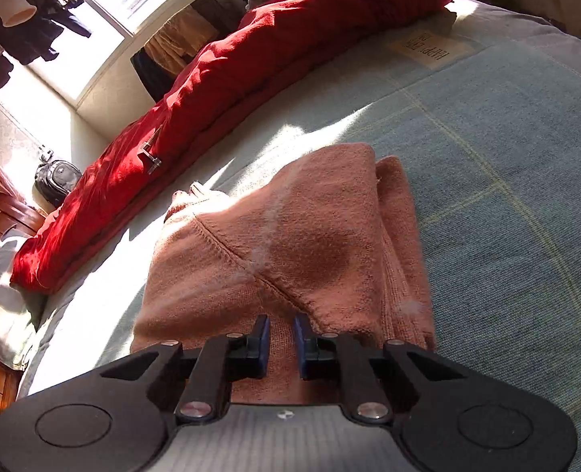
**Question:** Any idea how far pixel (504, 266) is from pixel (354, 8)? In centimeters, please. Number only.
**Answer:** 47.7

**Question:** Range to pixel (354, 8)? In centimeters, please. Number only.
**Answer:** 39.5

**Question:** Out of pixel (196, 89) and pixel (504, 266), which is closer in?
**Answer:** pixel (504, 266)

**Question:** Pixel (454, 243) — depth? In centimeters, please. Number only.
**Answer:** 17.3

**Question:** Compute the depth of pixel (126, 17) in camera coordinates. In centimeters, please. Number only.
**Answer:** 150.7

**Question:** From the camera, how far is pixel (363, 54)? In centimeters, please. Number only.
**Answer:** 41.6

